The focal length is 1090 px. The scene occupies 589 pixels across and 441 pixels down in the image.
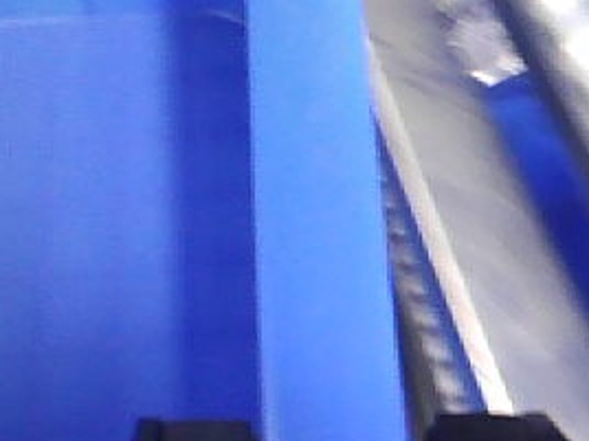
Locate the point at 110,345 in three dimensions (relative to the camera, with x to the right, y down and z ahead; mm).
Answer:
(-49, 34, 295)

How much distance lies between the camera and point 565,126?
40.4 centimetres

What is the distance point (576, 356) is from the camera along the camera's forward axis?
1.213 ft

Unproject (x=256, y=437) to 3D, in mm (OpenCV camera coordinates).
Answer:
(-4, 22, 112)

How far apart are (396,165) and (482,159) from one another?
0.163 feet

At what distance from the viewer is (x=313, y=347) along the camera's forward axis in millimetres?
135

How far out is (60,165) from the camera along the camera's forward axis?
1.038 ft

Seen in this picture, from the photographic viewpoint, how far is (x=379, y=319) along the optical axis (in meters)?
0.14

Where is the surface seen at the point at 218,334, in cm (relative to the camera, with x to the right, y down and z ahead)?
(-2.1, 3.1, 29.7)

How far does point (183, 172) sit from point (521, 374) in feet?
0.42

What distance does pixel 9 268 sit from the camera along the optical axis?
30.3 cm

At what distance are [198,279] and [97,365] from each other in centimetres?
3.6

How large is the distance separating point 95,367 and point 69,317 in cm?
1.6

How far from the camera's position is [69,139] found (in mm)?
320

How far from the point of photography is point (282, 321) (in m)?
0.14

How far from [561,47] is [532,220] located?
0.227ft

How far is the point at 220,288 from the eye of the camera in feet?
1.00

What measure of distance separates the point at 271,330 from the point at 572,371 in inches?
9.82
